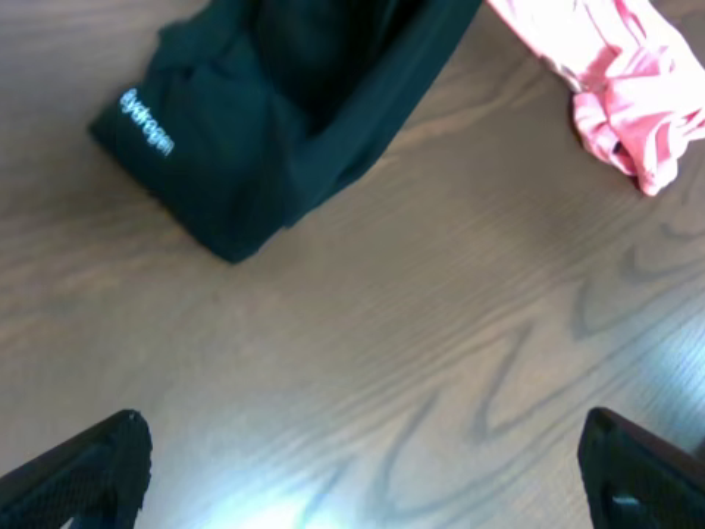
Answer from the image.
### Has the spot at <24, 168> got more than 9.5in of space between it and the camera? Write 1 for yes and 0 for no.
1

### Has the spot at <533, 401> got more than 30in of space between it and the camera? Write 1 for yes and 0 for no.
0

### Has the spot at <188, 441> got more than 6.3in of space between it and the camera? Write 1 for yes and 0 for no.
1

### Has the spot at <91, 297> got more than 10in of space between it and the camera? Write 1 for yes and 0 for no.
1

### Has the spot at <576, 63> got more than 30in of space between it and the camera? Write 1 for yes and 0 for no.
0

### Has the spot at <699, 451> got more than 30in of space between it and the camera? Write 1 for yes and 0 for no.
0

